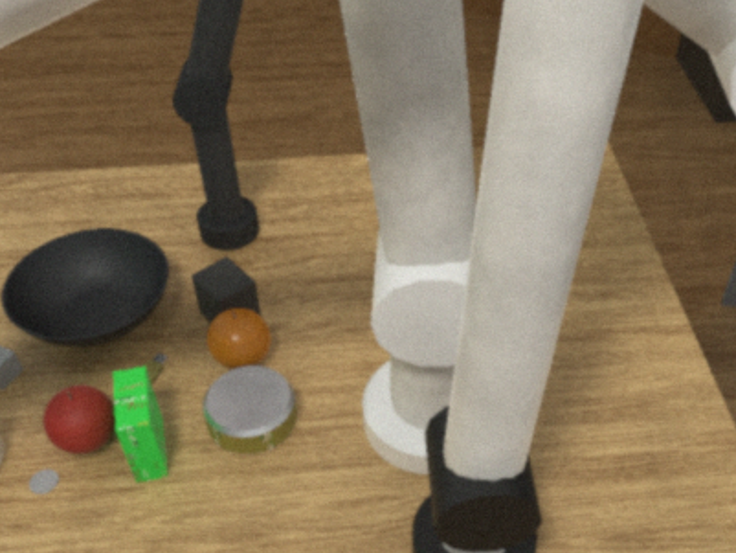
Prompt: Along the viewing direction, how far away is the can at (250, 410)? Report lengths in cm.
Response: Estimated at 79.5 centimeters.

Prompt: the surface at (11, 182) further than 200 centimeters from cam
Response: Nope.

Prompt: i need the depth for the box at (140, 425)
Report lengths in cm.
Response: 73.2 centimeters from the camera.

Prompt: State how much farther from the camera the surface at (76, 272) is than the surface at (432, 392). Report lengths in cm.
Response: It's 23.1 centimeters farther away.

